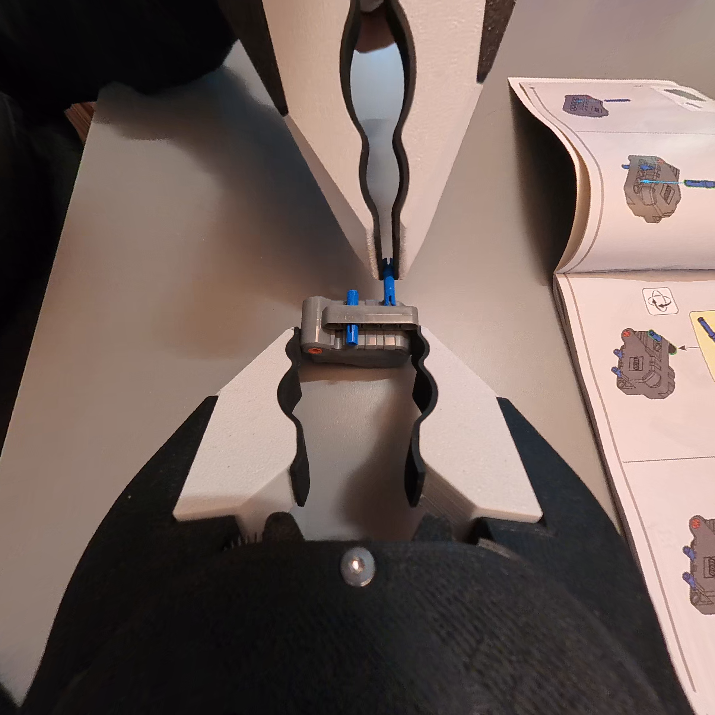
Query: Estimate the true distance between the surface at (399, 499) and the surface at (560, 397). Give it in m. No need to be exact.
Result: 0.10
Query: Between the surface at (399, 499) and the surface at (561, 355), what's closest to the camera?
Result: surface at (399, 499)
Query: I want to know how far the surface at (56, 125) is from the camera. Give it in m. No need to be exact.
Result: 0.21
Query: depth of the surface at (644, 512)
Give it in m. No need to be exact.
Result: 0.13
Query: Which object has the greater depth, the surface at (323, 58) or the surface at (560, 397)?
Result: surface at (560, 397)
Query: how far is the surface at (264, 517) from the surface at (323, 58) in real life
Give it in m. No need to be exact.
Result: 0.13
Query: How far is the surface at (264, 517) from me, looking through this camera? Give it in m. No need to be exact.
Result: 0.07
